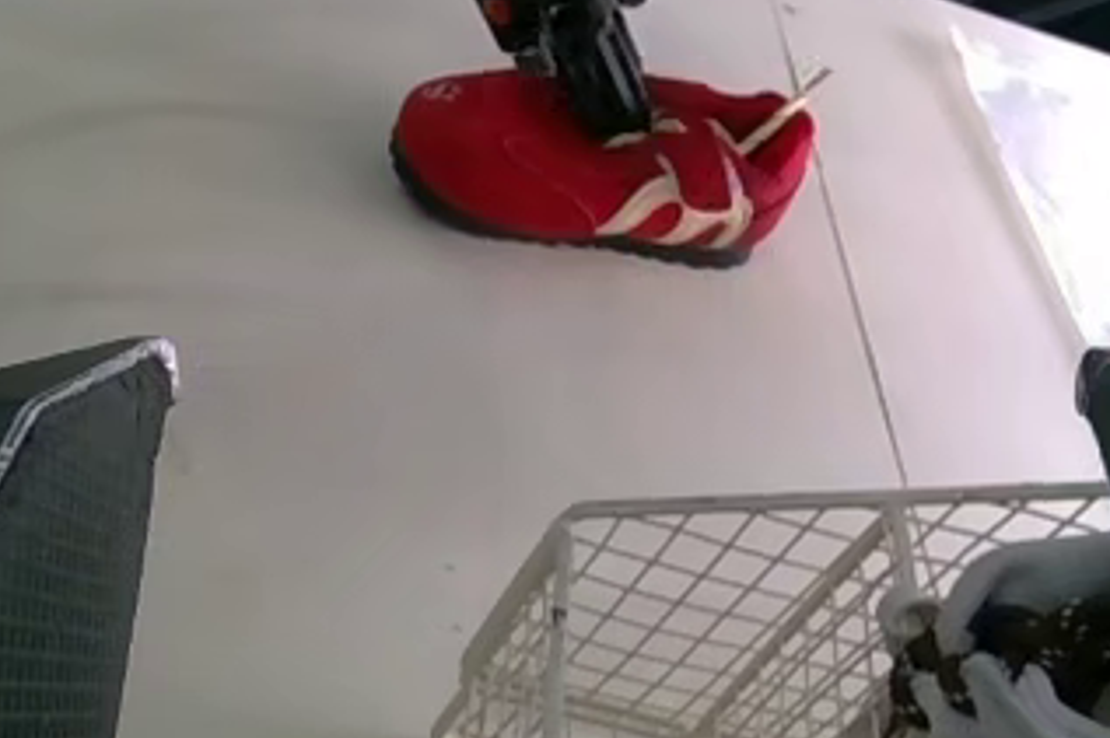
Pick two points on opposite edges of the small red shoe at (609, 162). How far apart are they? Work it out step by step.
Physical size ≈ 15.4 cm
Edges: (397, 133), (796, 188)
Size in the image = √((796 - 397)² + (188 - 133)²) = 403 px
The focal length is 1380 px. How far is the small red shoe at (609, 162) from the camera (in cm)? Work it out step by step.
Distance = focal length × physical size / size in the image = 1380 × 15.4 / 403 = 52.7 cm
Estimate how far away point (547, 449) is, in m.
0.456
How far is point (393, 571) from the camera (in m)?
0.402
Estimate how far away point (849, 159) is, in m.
0.638
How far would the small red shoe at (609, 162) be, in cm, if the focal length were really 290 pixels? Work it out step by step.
Distance = focal length × physical size / size in the image = 290 × 15.4 / 403 = 11.1 cm
